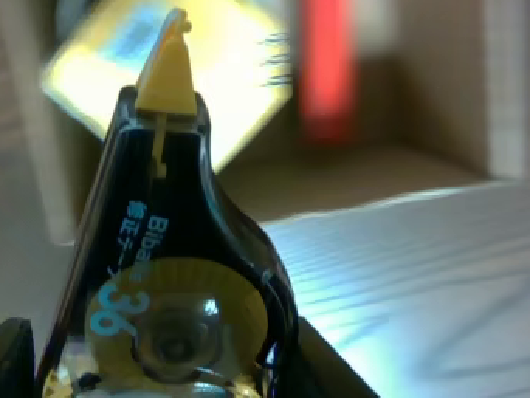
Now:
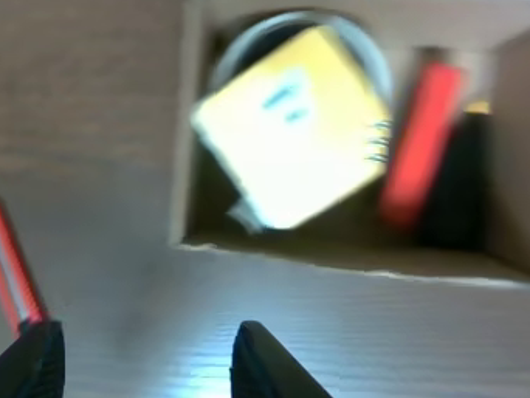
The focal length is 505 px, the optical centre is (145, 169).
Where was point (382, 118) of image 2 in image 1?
[269, 31]
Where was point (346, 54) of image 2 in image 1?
out of view
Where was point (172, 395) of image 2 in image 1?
hidden
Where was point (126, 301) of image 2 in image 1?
hidden
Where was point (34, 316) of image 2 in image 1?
out of view
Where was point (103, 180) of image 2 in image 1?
out of view
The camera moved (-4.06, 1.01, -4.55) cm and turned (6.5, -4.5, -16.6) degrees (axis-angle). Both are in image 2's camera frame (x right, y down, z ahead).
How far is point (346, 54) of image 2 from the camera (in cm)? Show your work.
In image 1: out of view, so can't triangulate
Estimated depth ≈ 25.4 cm
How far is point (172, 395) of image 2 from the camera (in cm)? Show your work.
In image 1: hidden, so can't triangulate
Estimated depth ≈ 37.1 cm
